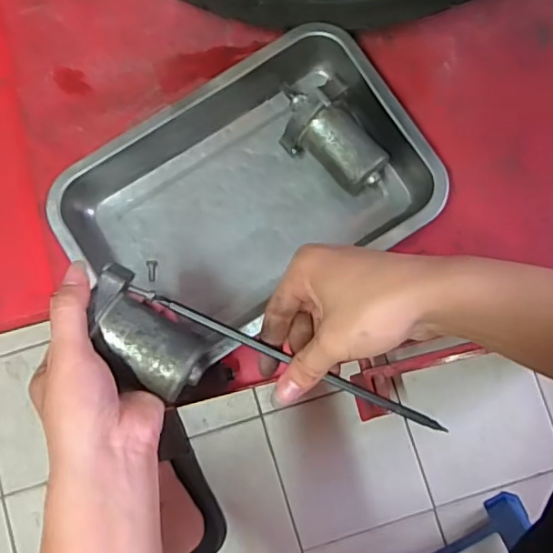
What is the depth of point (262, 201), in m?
0.48
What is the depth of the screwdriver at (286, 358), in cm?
37.5
